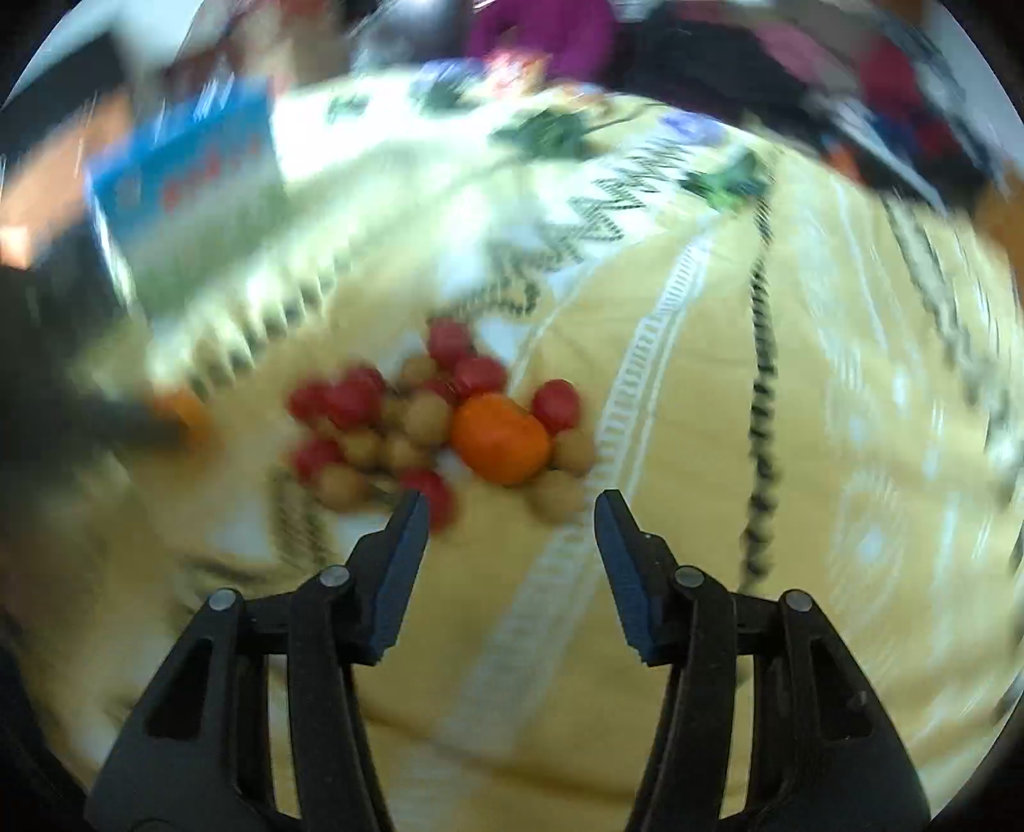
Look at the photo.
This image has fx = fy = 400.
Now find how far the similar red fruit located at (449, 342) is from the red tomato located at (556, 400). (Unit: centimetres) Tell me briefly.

Roughly 7.2 centimeters.

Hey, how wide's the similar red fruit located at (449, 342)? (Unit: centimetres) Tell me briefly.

It's about 2.8 centimeters across.

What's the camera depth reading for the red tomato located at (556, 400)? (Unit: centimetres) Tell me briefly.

I'd estimate 19.9 centimeters.

